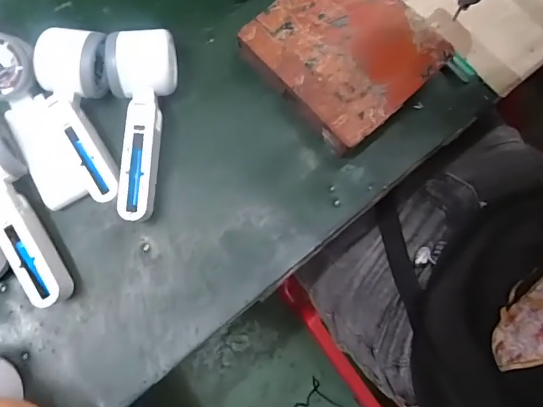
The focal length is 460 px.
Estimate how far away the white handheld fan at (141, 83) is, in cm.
41.0
